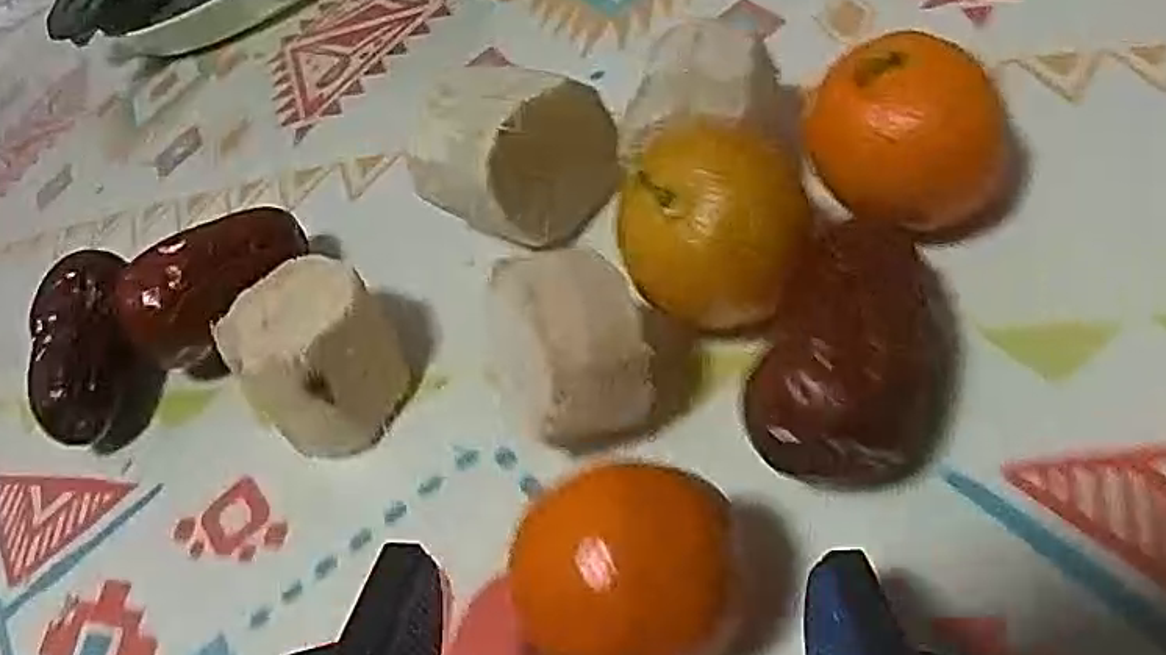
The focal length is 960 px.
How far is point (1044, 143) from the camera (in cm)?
16.8
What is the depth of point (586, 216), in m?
0.19
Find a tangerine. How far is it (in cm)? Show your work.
Location: (621, 565)
Edges: (507, 588), (737, 555)
Size in the image = sqrt((737 - 507)^2 + (588 - 555)^2) = 232 px
Actual size: about 2.9 cm
Distance from the camera = focal length * actual size / size in the image = 960 * 2.9 / 232 = 12.0 cm
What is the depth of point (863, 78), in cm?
15.0
